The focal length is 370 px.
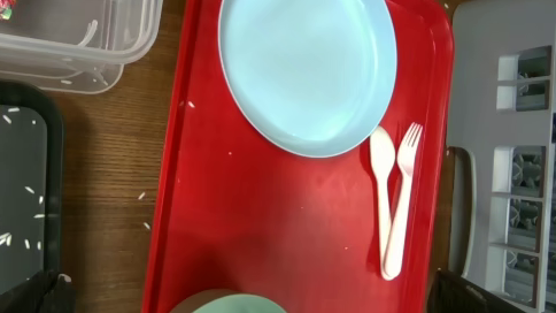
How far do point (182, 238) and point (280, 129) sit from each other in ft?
0.40

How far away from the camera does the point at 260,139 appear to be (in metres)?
0.32

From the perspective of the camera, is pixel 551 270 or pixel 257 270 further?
pixel 551 270

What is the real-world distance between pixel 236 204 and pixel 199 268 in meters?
0.06

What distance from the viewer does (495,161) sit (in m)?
0.40

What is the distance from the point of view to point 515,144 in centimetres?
38.7

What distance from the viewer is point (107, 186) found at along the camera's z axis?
255mm

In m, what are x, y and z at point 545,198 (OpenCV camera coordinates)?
(0.248, 0.039, 0.363)

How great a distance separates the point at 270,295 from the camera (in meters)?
0.32

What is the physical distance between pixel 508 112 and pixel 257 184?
0.890 feet

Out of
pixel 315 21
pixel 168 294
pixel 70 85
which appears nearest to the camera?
pixel 70 85

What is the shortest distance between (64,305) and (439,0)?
0.47 metres

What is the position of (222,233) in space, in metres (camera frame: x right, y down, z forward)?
(-0.046, 0.062, 0.299)

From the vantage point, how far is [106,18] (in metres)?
0.25

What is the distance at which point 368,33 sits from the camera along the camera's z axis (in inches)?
14.32

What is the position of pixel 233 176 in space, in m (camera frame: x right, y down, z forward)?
(-0.037, 0.016, 0.303)

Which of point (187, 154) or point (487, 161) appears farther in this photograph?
point (487, 161)

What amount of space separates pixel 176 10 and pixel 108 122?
0.324 ft

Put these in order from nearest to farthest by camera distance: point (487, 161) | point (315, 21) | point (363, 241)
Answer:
point (315, 21)
point (363, 241)
point (487, 161)

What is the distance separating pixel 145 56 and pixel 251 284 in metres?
0.20

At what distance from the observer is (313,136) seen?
0.34 metres

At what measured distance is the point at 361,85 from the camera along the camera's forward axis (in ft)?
1.21

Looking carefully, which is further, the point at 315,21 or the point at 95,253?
the point at 315,21
